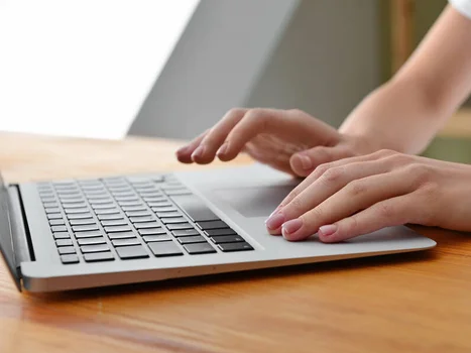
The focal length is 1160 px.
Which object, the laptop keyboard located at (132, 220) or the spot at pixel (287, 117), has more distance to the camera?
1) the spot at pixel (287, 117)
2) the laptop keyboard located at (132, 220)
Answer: 1) the spot at pixel (287, 117)
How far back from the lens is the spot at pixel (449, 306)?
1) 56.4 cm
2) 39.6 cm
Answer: 1) 56.4 cm
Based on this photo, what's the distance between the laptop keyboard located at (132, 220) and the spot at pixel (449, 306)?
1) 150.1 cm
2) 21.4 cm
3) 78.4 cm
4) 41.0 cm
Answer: 2) 21.4 cm
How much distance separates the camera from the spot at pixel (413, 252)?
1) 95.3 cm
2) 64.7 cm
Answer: 2) 64.7 cm
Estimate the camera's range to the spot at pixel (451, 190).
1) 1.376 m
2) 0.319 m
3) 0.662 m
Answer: 3) 0.662 m
